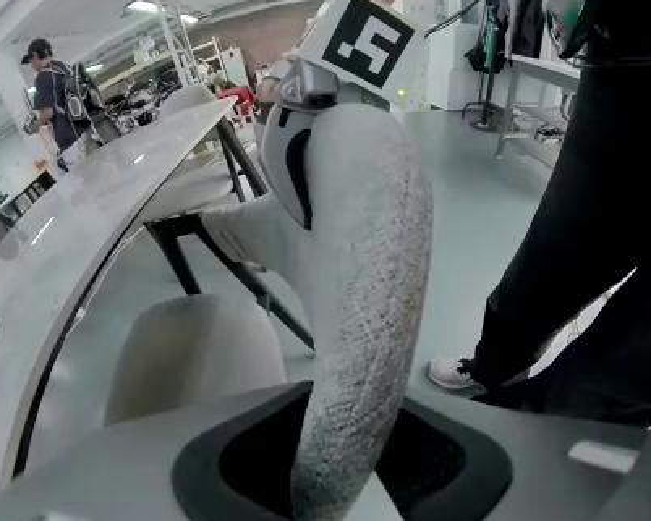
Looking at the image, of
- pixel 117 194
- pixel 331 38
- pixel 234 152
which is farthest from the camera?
pixel 234 152

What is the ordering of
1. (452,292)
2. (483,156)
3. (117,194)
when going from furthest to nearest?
1. (483,156)
2. (452,292)
3. (117,194)

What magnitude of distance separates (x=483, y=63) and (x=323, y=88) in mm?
2908

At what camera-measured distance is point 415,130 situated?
212.4 centimetres

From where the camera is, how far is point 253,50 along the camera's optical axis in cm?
555.7

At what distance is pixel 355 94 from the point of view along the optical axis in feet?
0.609

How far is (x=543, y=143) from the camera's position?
1434 mm

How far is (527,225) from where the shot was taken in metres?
1.114

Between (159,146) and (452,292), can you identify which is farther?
(452,292)

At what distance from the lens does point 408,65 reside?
0.163 metres

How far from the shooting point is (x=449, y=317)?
926 millimetres

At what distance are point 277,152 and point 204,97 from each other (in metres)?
1.050

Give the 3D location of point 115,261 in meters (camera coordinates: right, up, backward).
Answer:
(-1.524, -0.003, -1.459)

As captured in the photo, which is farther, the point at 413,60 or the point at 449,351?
the point at 449,351

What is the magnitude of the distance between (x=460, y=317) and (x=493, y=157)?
4.868 ft

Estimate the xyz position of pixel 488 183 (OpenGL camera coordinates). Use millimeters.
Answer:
(1095, 525, -1408)

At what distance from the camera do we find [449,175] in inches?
60.32

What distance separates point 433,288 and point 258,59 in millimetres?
8036

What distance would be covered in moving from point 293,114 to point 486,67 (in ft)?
9.109

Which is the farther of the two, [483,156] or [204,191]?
[483,156]

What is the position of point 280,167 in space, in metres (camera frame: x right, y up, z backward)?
(-0.039, 0.082, -0.205)

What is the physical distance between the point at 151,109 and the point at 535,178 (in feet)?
11.675

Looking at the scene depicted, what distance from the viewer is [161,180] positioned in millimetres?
292
